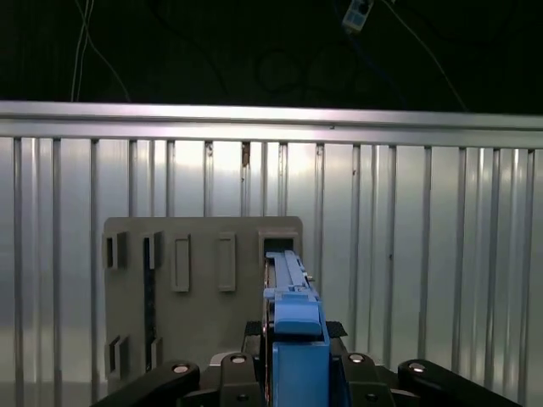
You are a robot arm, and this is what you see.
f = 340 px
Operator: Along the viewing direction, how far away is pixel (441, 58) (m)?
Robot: 1.214 metres
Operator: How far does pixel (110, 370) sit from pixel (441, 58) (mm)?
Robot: 1376 millimetres
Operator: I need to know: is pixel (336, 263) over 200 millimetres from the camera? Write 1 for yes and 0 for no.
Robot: 1
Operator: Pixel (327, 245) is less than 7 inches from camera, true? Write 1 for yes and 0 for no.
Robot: 0
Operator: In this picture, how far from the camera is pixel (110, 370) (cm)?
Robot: 33.2 centimetres
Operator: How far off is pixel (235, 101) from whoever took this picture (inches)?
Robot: 46.7 inches
